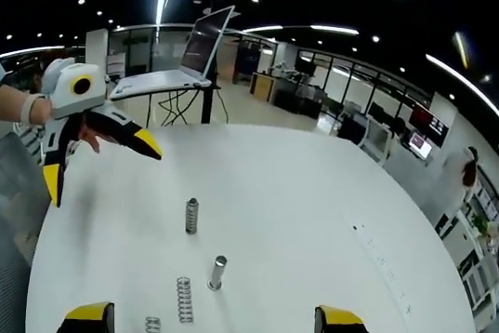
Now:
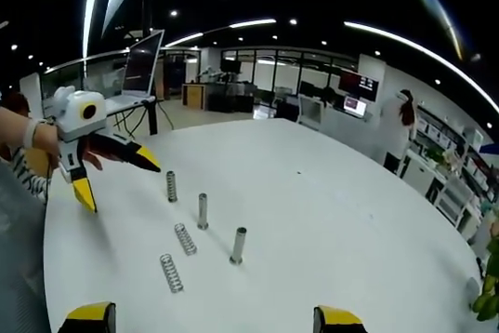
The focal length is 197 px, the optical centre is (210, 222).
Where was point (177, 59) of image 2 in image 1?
[253, 47]
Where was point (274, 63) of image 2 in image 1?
[349, 76]
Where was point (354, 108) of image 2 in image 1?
[419, 147]
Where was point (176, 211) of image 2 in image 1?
[188, 246]
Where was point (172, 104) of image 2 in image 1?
[239, 90]
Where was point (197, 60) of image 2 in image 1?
[272, 53]
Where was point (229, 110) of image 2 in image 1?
[294, 110]
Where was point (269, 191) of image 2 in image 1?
[313, 246]
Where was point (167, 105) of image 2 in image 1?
[233, 90]
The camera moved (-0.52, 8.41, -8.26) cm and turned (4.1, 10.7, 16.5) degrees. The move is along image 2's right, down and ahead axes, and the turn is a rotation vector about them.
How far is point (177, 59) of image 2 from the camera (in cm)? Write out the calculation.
In image 1: (253, 47)
Lens distortion: too large to triangulate
Estimated depth: about 425.0 cm
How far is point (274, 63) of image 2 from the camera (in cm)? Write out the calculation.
In image 1: (349, 76)
Lens distortion: too large to triangulate
Estimated depth: about 400.9 cm
